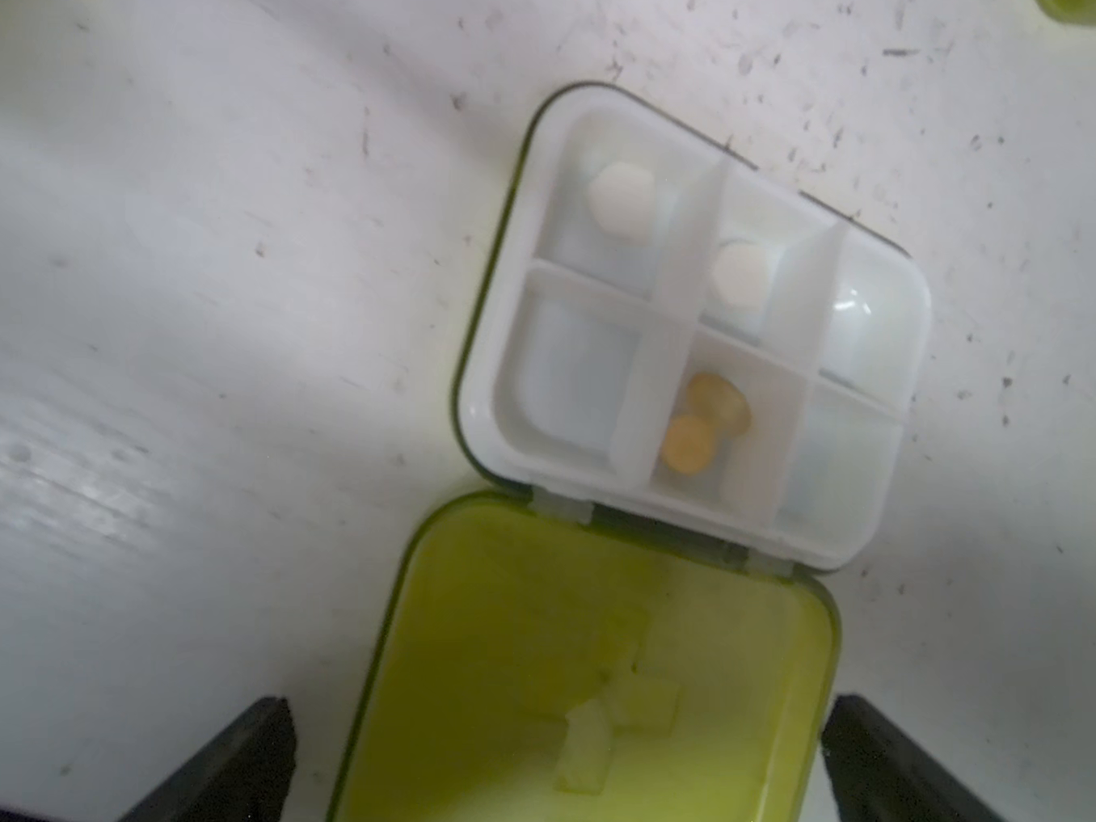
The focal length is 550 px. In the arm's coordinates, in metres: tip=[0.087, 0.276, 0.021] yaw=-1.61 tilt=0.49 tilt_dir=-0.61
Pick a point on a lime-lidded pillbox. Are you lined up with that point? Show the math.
Lime-lidded pillbox: pixel (583, 580)
Going straight down, the gripper lands at: (540, 674)
Offset right in the picture ≈ 0.009 m
Offset up in the picture ≈ 0.017 m
Picture right, in the arm's axes = (cos(yaw), sin(yaw)) = (cos(-1.61), sin(-1.61)) = (-0.039, -0.999)
Picture up, in the arm's axes = (-sin(yaw), cos(yaw)) = (0.999, -0.039)
Move = offset right × picture right + offset up × picture up = 0.009 × (-0.039, -0.999) + 0.017 × (0.999, -0.039) = (0.017, -0.010) m
Target = tip + move = (0.087, 0.276) + (0.017, -0.010) = (0.104, 0.266) m
Length of the move = √(0.017² + (-0.010)²) = 0.01972 m
Lined up (within 0.02 m)? 0.01972 < 0.02, so yes
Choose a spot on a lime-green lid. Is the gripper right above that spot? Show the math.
Lime-green lid: pixel (535, 600)
Going straight down, the gripper lands at: (540, 674)
Offset right in the picture ≈ -0.002 m
Offset up in the picture ≈ 0.014 m
Picture right, in the arm's axes = (cos(yaw), sin(yaw)) = (cos(-1.61), sin(-1.61)) = (-0.039, -0.999)
Picture up, in the arm's axes = (-sin(yaw), cos(yaw)) = (0.999, -0.039)
Move = offset right × picture right + offset up × picture up = -0.002 × (-0.039, -0.999) + 0.014 × (0.999, -0.039) = (0.014, 0.001) m
Target = tip + move = (0.087, 0.276) + (0.014, 0.001) = (0.101, 0.277) m
Length of the move = √(0.014² + 0.001²) = 0.014 m
Lined up (within 0.02 m)? 0.014 < 0.02, so yes
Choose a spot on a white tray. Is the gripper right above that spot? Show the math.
White tray: pixel (600, 318)
Going straight down, the gripper lands at: (540, 674)
Offset right in the picture ≈ 0.010 m
Offset up in the picture ≈ 0.067 m
Picture right, in the arm's axes = (cos(yaw), sin(yaw)) = (cos(-1.61), sin(-1.61)) = (-0.039, -0.999)
Picture up, in the arm's axes = (-sin(yaw), cos(yaw)) = (0.999, -0.039)
Move = offset right × picture right + offset up × picture up = 0.010 × (-0.039, -0.999) + 0.067 × (0.999, -0.039) = (0.067, -0.013) m
Target = tip + move = (0.087, 0.276) + (0.067, -0.013) = (0.154, 0.263) m
Length of the move = √(0.067² + (-0.013)²) = 0.068 m
Lined up (within 0.02 m)? 0.068 ≥ 0.02, so no
